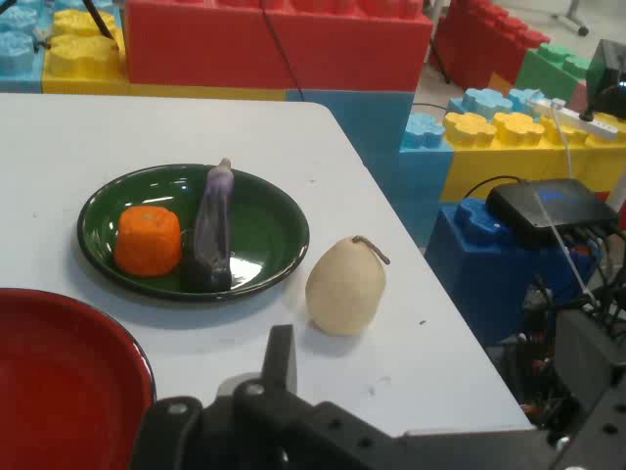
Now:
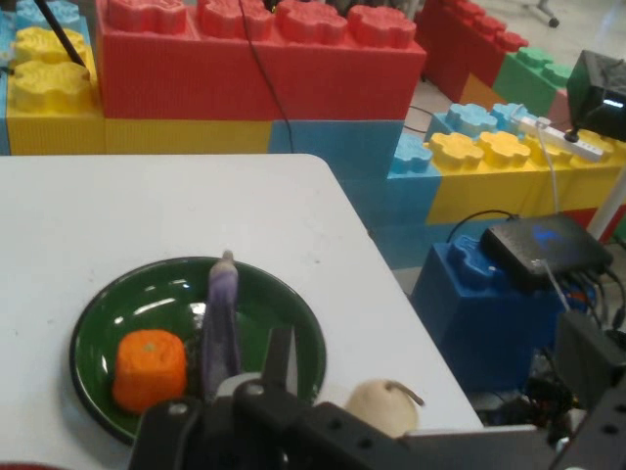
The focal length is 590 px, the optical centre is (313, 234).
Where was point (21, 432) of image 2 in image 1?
[33, 282]
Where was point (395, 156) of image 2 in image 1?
[407, 130]
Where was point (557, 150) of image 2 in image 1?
[572, 129]
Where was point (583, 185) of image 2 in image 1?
[600, 166]
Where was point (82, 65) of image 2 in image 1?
[112, 39]
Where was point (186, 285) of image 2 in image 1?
[185, 186]
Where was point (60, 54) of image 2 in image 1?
[92, 30]
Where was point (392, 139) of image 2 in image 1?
[403, 111]
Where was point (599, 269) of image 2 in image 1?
[605, 227]
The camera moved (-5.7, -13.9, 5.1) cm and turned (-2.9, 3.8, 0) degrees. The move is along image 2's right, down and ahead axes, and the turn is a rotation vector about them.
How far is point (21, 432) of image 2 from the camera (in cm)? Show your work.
In image 1: (33, 282)
Lens distortion: small
With the camera's turn undone = (33, 282) rotated by (2.9, -3.8, 0) degrees = (-16, 253)
Disparity in y = 253 - 432 = -179 px
Pixels from centre = 253 - 234 = 19 px
Depth = (focal length × move down - pixels from centre × move ahead) / disparity = (590 × (-13.9) - 19 × 5.1) / (-179) = (-8201 - 96.9) / (-179) = -8297.9 / (-179) = 46.4 cm
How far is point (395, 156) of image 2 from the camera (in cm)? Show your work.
In image 1: (407, 130)
Lens distortion: small
With the camera's turn undone = (407, 130) rotated by (2.9, -3.8, 0) degrees = (368, 100)
Disparity in y = 100 - 156 = -56 px
Pixels from centre = 100 - 234 = -134 px
Depth = (focal length × move down - pixels from centre × move ahead) / disparity = (590 × (-13.9) - (-134) × 5.1) / (-56) = (-8201 - (-683.4)) / (-56) = -7517.6 / (-56) = 134.2 cm
